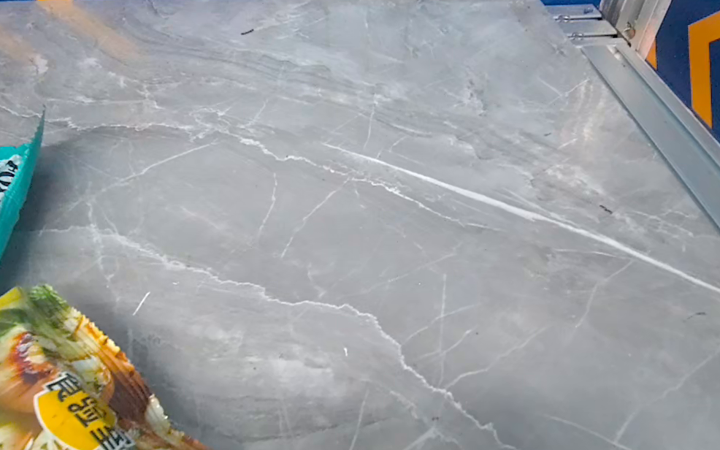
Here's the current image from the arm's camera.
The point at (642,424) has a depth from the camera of 18.0 cm.
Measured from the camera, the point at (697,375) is 19.3 cm away.
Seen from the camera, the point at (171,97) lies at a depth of 31.5 cm.
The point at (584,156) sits 28.2 cm from the camera.
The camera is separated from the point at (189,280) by 22.2 cm.
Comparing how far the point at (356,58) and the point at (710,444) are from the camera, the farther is the point at (356,58).
